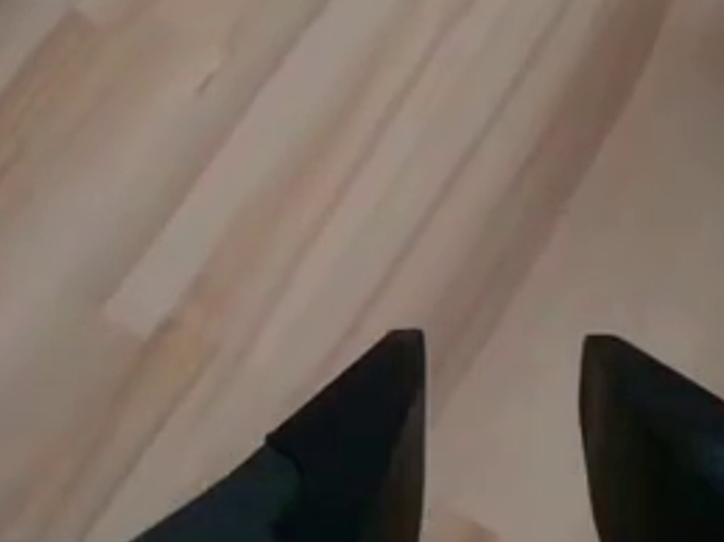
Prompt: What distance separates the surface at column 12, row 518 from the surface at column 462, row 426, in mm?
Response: Straight line: 179mm.

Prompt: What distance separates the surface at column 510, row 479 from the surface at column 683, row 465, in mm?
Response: Straight line: 313mm.

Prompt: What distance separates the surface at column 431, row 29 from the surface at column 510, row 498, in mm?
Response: Straight line: 218mm.

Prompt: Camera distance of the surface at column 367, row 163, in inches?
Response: The surface at column 367, row 163 sits about 16.1in away.

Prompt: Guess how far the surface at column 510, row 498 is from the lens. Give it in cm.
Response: About 37.5cm.

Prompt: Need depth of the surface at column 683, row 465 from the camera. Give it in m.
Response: Estimated at 0.074m.

